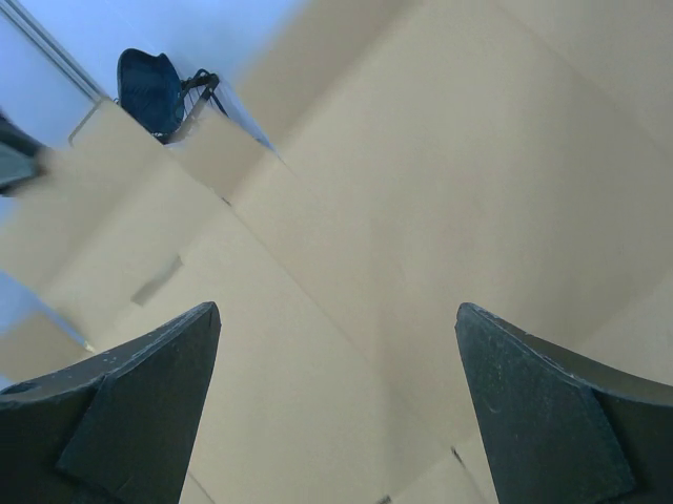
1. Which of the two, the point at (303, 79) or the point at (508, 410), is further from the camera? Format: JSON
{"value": "point at (303, 79)"}
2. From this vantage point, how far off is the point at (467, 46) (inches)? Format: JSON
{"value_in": 11.0}
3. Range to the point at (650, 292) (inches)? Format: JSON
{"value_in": 10.6}
